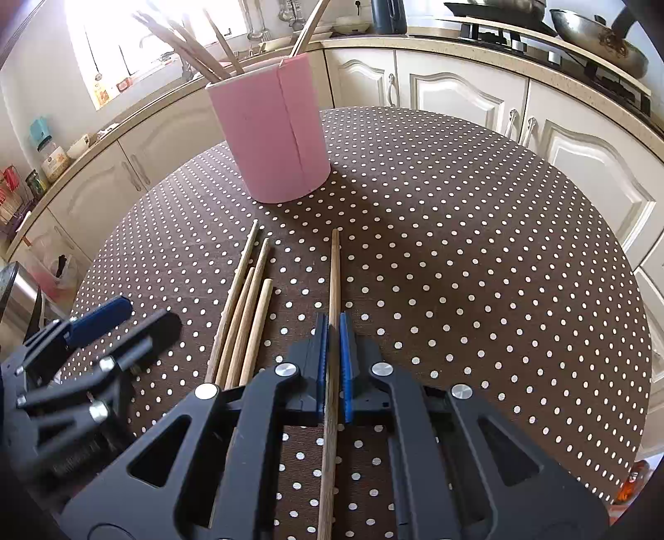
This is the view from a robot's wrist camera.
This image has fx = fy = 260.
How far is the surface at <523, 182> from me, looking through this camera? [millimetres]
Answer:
The camera is 184 mm from the surface at <523, 182>.
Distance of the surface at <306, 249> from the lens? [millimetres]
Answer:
Roughly 173 mm.
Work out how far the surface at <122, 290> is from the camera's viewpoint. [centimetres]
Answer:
I'd say 18.0 cm.
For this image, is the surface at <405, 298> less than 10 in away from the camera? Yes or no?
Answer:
Yes.
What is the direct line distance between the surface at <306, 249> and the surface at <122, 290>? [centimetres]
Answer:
Around 18.8 cm.
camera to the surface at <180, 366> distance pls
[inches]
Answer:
The depth is 5.1 in.
